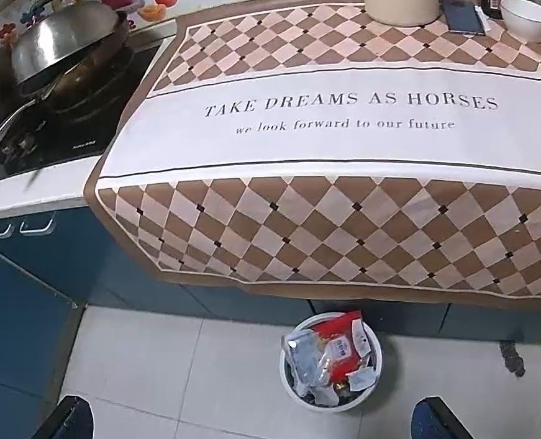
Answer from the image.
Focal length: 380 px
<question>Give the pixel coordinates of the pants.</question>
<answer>Can't see any pants</answer>
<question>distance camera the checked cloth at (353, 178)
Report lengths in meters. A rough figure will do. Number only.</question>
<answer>0.50</answer>
